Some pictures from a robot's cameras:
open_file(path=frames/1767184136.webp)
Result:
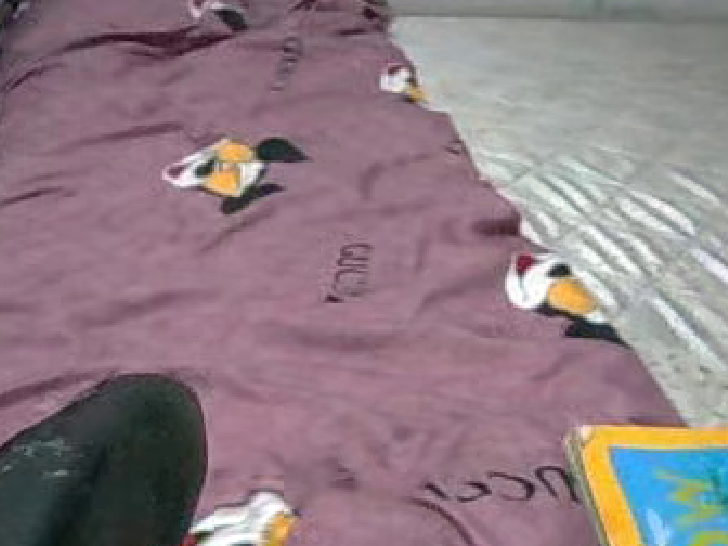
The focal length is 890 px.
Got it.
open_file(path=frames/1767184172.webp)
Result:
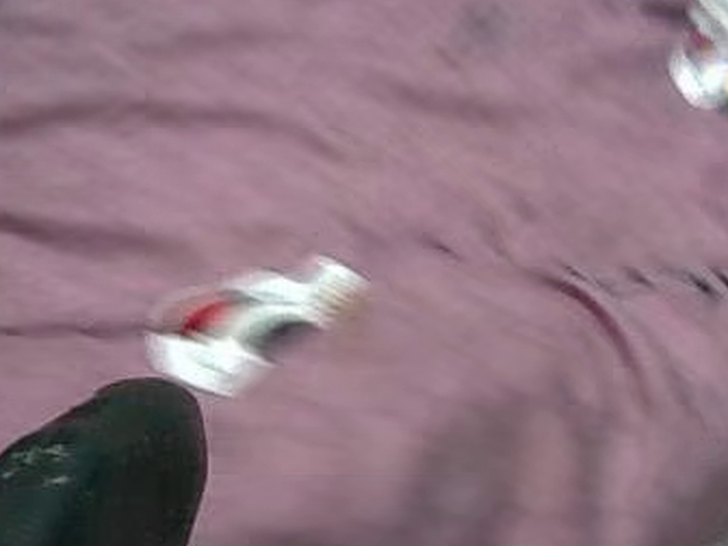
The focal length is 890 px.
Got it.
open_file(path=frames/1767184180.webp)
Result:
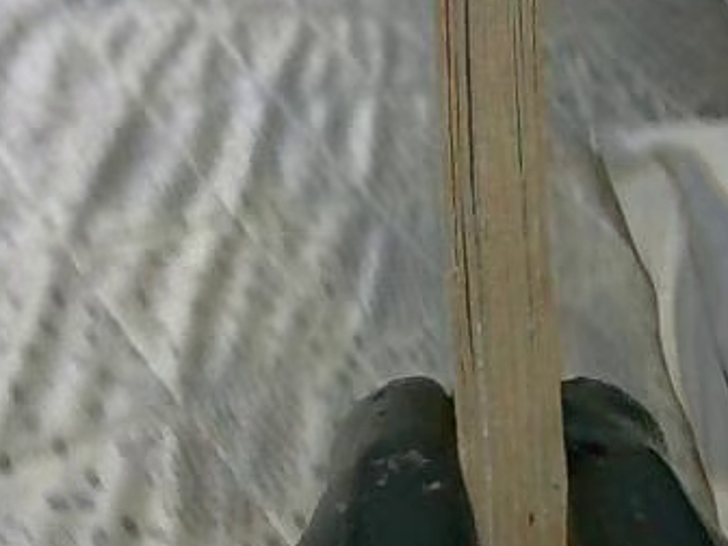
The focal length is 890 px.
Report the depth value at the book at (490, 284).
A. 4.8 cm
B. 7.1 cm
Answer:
B
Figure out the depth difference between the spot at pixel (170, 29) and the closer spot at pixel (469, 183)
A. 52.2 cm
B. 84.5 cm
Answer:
A
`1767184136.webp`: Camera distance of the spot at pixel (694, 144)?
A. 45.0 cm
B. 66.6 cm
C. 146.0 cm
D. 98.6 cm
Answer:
D
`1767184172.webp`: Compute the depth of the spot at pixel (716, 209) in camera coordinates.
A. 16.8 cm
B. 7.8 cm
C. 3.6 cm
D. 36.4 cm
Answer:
D
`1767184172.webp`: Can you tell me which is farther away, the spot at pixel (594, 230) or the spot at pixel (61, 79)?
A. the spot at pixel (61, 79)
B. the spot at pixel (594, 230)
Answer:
A
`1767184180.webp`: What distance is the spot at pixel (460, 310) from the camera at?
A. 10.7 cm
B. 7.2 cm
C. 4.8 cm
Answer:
B
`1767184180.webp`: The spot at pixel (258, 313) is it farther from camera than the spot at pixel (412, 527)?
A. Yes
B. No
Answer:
A
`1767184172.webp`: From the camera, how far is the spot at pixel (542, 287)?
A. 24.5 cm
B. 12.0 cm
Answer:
A
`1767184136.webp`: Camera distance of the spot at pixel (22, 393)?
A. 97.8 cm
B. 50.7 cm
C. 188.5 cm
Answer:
B
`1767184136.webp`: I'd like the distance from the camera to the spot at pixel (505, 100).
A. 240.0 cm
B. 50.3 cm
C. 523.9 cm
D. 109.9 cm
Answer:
D
